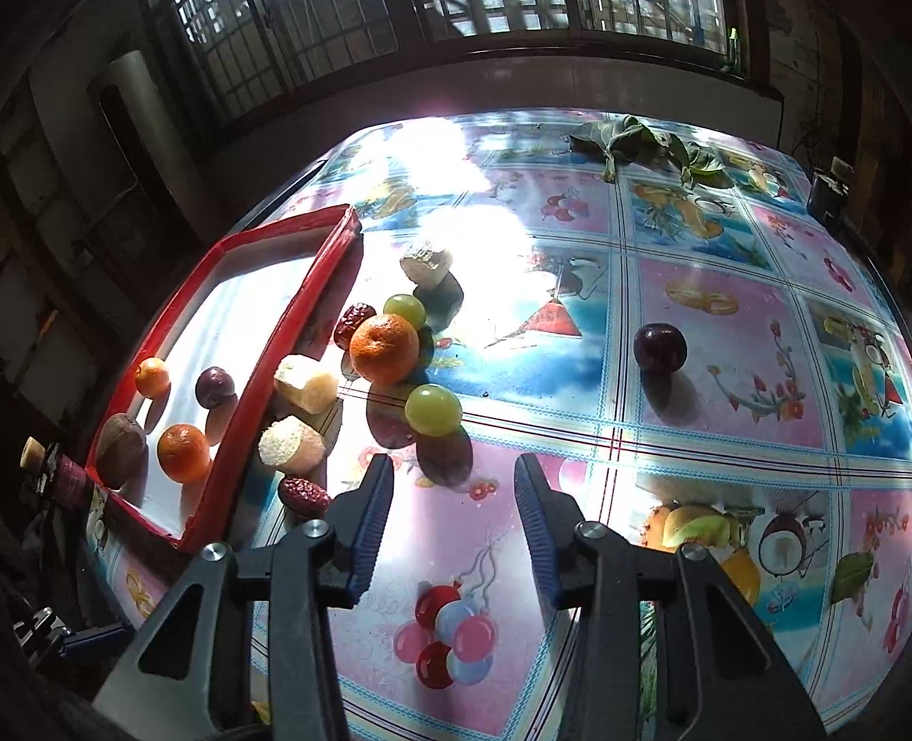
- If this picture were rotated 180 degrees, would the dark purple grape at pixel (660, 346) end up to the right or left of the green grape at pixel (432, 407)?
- Left
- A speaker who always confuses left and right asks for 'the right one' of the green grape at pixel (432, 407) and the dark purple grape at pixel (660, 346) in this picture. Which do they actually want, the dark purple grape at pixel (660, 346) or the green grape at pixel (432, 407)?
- The green grape
